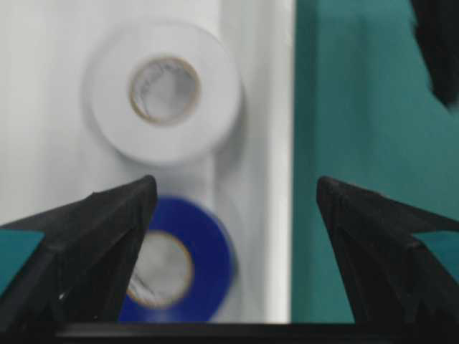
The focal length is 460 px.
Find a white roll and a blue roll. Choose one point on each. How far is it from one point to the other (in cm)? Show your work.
White roll: pixel (163, 89), depth ~ 24.3 cm
Blue roll: pixel (176, 261), depth ~ 23.8 cm
Difference across the image ~ 9.1 cm
Depth difference = 24.3 - 23.8 = 0.5 cm
Total distance = sqrt(difference across the image**2 + depth difference**2) = sqrt(9.1**2 + 0.5**2) = 9.1 cm
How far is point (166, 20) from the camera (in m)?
0.254
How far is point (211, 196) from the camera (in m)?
0.242
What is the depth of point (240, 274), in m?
0.235
